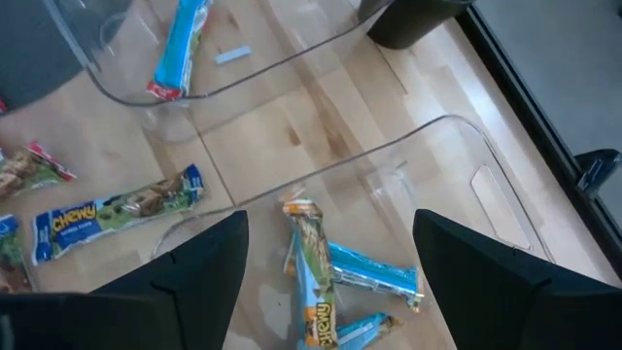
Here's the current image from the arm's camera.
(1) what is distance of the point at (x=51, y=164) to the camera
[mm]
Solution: 248 millimeters
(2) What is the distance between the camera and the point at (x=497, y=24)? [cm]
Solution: 142.3 centimeters
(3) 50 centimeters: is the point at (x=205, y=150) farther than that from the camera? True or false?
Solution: false
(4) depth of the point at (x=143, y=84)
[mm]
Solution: 301 millimeters
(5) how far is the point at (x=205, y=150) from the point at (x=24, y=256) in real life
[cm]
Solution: 16.0 centimeters
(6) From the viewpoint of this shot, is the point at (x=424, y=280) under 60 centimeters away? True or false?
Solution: true
